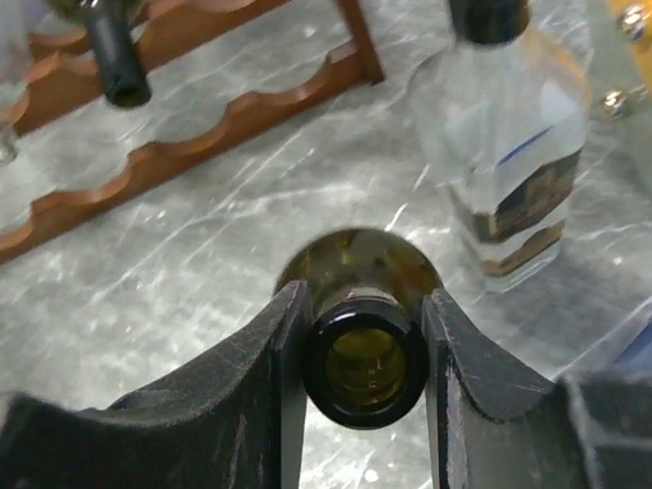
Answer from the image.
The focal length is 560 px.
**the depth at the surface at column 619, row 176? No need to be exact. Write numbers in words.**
thirty-nine centimetres

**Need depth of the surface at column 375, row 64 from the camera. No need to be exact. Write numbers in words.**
forty-seven centimetres

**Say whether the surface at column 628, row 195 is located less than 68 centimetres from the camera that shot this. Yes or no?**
yes

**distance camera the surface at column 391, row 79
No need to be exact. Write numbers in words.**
forty-nine centimetres

